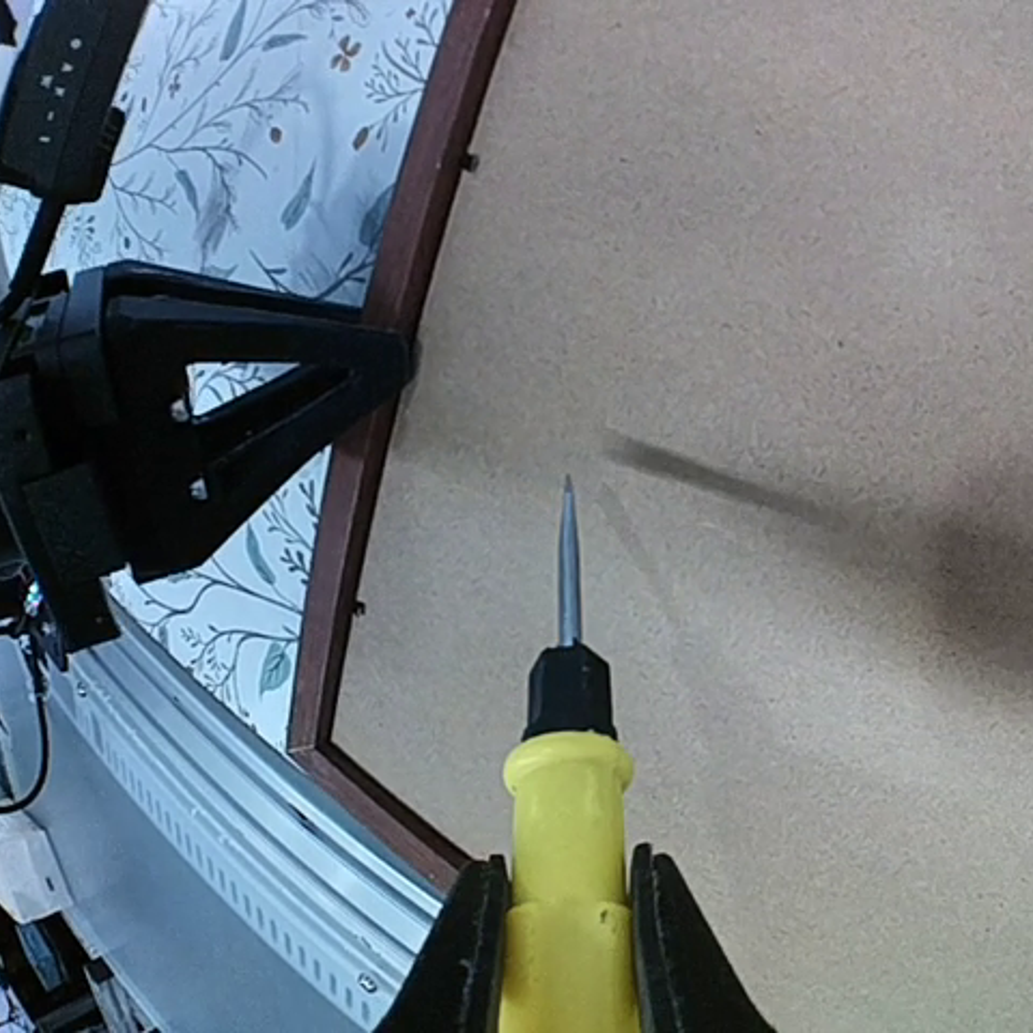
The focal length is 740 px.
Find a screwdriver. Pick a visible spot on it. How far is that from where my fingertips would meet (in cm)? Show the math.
Where the fingertips would meet: at (569, 889), depth ≈ 9.3 cm
Screwdriver: at (567, 952), depth ≈ 7.5 cm
Forward = object depth − fingertip depth = 7.5 − 9.3 = -1.8 cm
Right of the fingertips ≈ 0.0 cm
Down from the fingertips ≈ -0.2 cm
Straight-line distance = √(forward² + right² + down²) = √((-1.8)² + 0.0² + (-0.2)²) = 1.8 cm
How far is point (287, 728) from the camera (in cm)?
25.4
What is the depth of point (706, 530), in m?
0.157
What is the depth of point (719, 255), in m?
0.146
